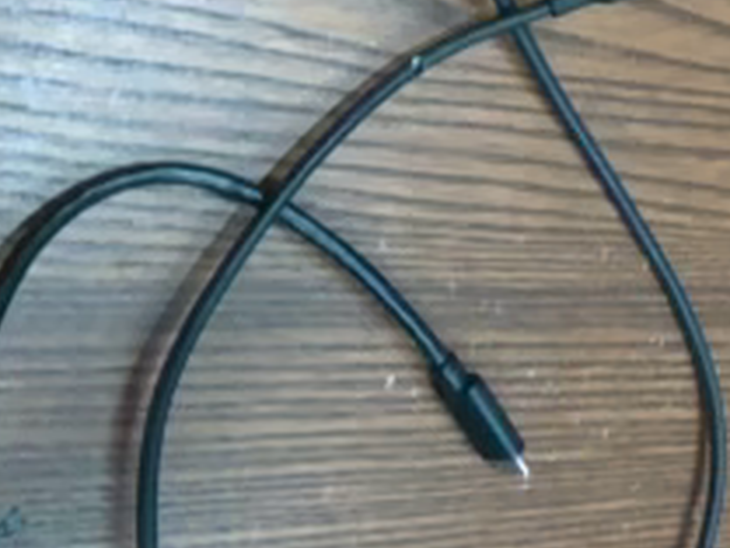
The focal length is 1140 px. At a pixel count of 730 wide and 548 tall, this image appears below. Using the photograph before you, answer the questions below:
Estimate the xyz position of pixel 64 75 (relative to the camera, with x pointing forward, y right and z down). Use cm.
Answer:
(22.0, -5.6, -3.8)

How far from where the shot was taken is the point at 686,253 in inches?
11.10

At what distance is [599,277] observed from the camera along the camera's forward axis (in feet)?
0.896

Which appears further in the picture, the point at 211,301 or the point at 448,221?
the point at 448,221

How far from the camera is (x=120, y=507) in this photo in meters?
0.237

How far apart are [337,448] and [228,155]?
6.9 centimetres

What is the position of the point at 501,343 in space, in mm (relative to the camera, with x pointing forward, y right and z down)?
(265, 32, 16)

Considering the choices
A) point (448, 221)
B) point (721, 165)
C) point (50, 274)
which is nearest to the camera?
point (50, 274)

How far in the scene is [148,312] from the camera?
23.3 centimetres

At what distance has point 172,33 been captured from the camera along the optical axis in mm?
226

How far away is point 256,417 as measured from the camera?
245 mm

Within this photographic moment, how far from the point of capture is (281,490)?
0.249 meters

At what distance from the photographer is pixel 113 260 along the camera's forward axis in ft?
0.750

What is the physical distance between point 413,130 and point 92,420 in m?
0.089

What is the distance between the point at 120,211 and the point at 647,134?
127mm

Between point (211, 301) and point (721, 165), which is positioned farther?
point (721, 165)

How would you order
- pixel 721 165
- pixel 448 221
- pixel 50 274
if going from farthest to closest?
pixel 721 165 > pixel 448 221 > pixel 50 274

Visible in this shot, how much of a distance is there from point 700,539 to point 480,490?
6.9 cm

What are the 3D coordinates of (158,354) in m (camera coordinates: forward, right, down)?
(0.235, -0.041, 0.016)

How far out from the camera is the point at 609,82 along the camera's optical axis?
0.266 m

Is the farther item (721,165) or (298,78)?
(721,165)
